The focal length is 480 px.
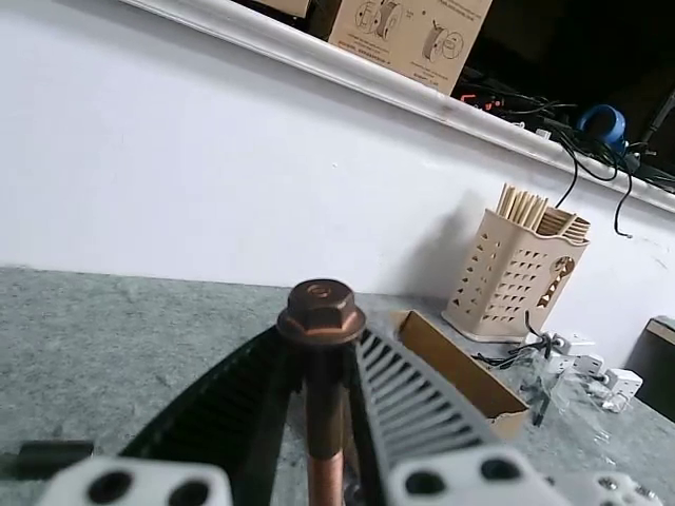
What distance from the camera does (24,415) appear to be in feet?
0.91

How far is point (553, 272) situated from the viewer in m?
0.69

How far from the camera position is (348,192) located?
576 mm

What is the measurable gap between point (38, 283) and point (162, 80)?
20.6 centimetres

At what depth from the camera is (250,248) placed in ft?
1.74

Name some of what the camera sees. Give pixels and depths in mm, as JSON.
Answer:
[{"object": "white wall", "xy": [159, 159], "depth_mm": 445}, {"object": "bolt", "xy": [320, 308], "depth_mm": 115}]

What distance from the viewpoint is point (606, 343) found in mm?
1213

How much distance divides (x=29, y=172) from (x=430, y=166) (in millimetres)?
450

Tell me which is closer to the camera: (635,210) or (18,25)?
(18,25)

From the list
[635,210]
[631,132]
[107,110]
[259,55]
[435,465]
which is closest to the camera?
[435,465]

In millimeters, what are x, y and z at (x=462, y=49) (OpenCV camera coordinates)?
(165, -271, 633)

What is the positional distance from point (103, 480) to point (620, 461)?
0.53 metres

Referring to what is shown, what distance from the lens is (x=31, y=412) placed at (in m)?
0.28

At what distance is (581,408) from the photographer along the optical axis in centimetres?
53.4

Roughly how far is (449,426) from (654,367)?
1.65 metres

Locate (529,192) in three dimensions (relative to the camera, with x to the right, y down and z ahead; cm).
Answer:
(30.8, -9.7, 76.4)

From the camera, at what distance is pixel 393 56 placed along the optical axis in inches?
23.10

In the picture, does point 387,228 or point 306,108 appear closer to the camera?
point 306,108
